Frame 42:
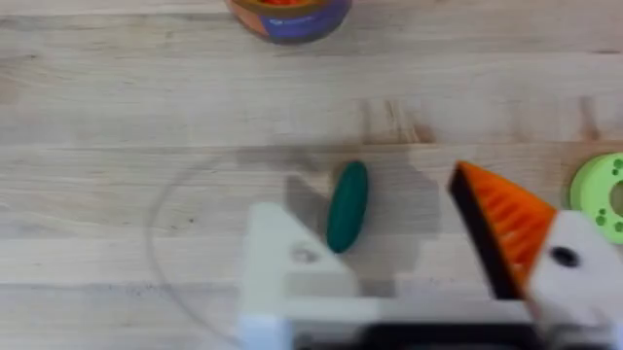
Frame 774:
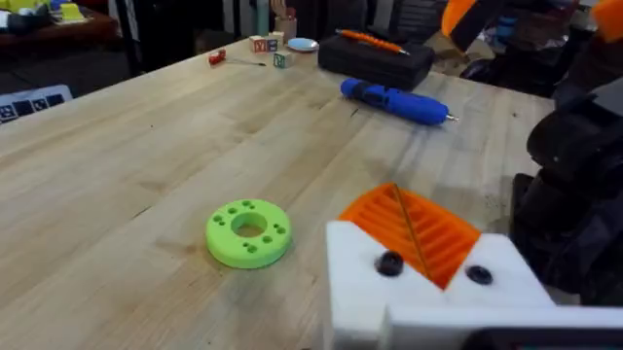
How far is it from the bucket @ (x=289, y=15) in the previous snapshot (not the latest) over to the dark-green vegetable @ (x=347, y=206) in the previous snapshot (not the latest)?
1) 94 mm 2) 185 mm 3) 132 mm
2
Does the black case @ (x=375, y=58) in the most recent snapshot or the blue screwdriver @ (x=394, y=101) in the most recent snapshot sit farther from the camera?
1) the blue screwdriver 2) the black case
2
